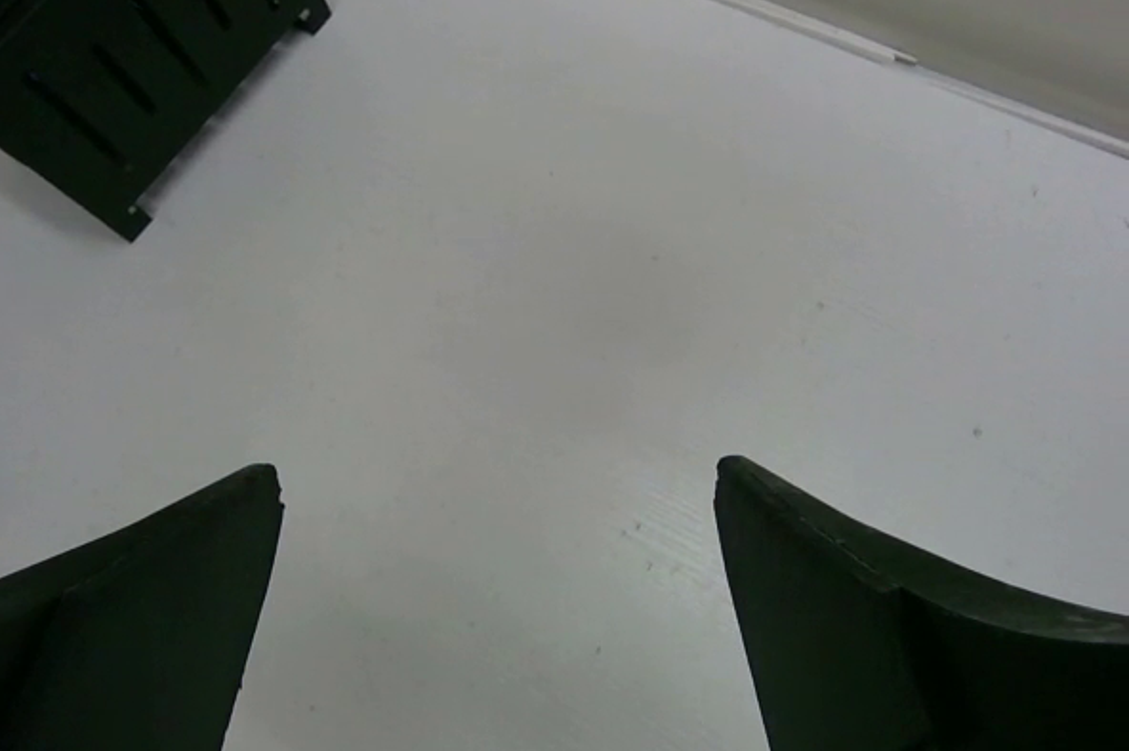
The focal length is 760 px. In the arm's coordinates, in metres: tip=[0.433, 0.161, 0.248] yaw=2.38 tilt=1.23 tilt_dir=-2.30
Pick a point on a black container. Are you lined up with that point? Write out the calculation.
Black container: pixel (84, 39)
Going straight down, the gripper lands at: (563, 581)
Offset right in the image: about -0.209 m
Offset up in the image: about 0.236 m
Image right, in the arm's axes = (cos(yaw), sin(yaw)) = (cos(2.38), sin(2.38)) = (-0.724, 0.690)
Image up, in the arm's axes = (-sin(yaw), cos(yaw)) = (-0.690, -0.724)
Move = offset right * image right + offset up * image up = -0.209 * (-0.724, 0.690) + 0.236 * (-0.690, -0.724) = (-0.012, -0.315) m
New position = tip + move = (0.433, 0.161) + (-0.012, -0.315) = (0.421, -0.154) m
Length of the move = sqrt((-0.012)^2 + (-0.315)^2) = 0.315 m
Lined up (within 0.02 m)? 0.315 >= 0.02, so no
